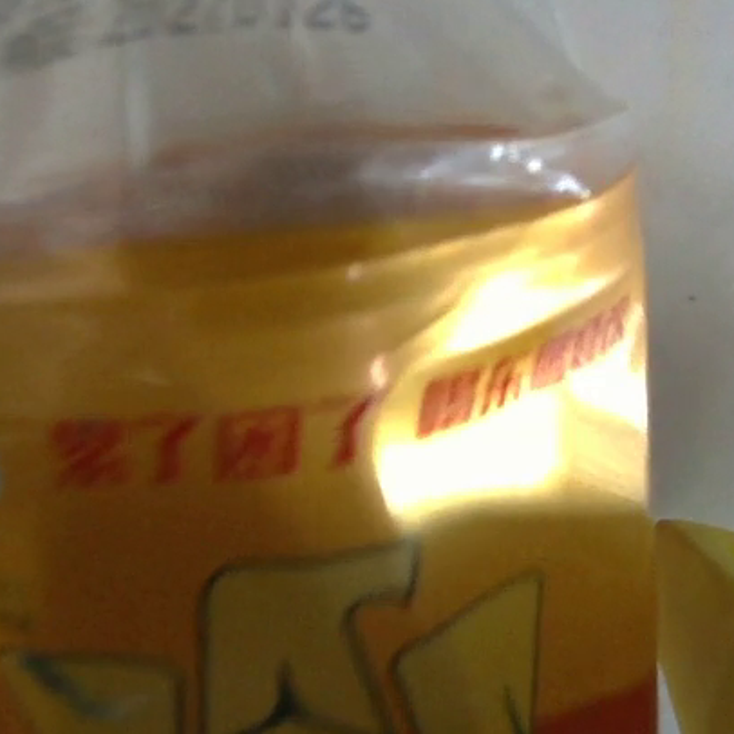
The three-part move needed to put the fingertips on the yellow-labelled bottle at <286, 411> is 0.008 m left, 0.040 m up and 0.024 m back.
